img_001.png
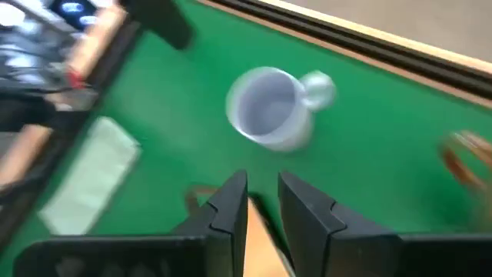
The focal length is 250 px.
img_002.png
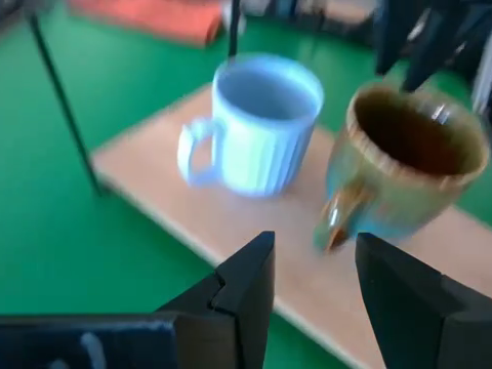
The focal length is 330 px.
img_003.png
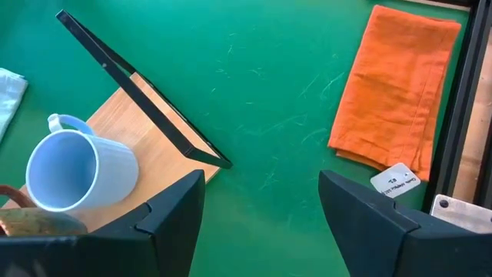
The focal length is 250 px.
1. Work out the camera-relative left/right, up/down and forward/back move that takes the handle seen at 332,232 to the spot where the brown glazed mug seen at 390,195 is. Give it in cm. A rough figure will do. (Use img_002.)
4 cm to the right / 3 cm up / 2 cm back.
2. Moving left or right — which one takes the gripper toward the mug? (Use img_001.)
Right.
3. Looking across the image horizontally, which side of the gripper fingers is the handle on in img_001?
Right.
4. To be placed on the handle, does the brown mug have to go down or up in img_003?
Up.
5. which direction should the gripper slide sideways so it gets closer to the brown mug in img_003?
Left.
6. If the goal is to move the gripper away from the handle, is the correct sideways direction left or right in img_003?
Right.
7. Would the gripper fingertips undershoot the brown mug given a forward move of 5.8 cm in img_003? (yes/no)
Yes.
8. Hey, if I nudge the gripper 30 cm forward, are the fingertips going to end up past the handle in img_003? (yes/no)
Yes.
